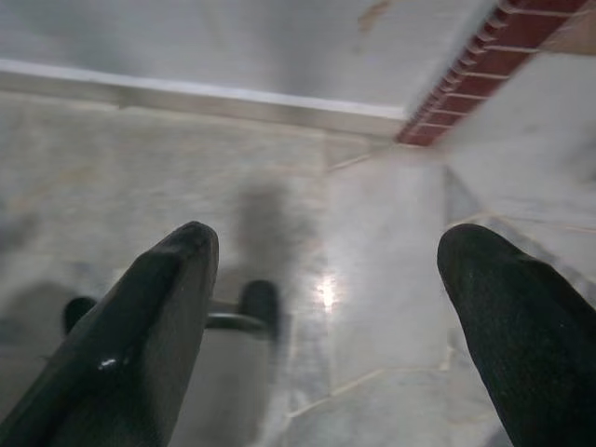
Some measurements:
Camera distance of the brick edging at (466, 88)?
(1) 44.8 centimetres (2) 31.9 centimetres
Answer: (1)
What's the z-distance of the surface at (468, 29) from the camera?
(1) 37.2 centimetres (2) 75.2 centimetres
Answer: (1)
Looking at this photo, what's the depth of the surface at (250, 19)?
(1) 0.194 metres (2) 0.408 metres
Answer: (2)
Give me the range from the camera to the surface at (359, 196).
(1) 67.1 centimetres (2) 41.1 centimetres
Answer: (1)
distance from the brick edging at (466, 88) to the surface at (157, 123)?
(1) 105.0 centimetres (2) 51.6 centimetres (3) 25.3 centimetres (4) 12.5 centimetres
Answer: (2)
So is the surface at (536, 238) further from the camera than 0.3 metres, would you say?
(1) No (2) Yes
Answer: (2)
